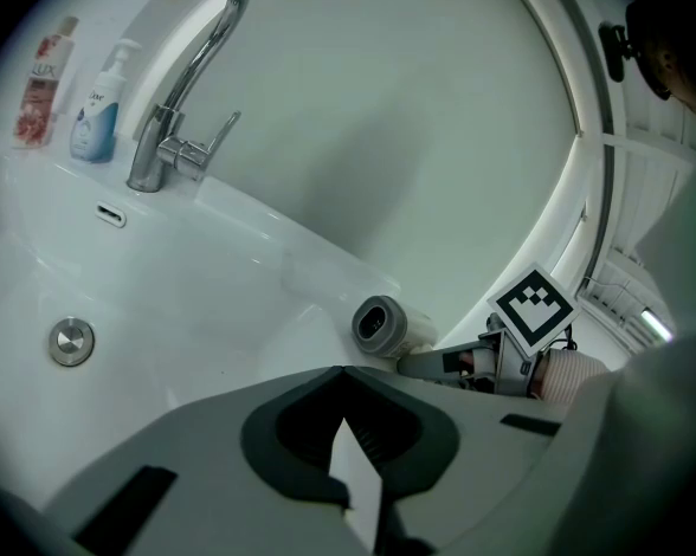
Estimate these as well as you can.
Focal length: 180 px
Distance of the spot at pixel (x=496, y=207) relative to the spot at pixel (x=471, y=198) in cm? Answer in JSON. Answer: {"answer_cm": 14.8}
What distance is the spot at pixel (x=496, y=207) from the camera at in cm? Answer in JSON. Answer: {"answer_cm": 52.9}
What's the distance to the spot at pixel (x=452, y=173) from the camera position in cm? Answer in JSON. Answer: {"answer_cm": 43.9}
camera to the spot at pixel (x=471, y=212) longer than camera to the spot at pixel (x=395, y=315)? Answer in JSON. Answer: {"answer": true}
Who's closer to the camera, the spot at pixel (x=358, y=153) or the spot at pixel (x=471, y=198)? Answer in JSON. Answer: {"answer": "spot at pixel (x=358, y=153)"}
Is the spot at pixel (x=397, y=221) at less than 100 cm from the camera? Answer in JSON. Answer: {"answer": true}
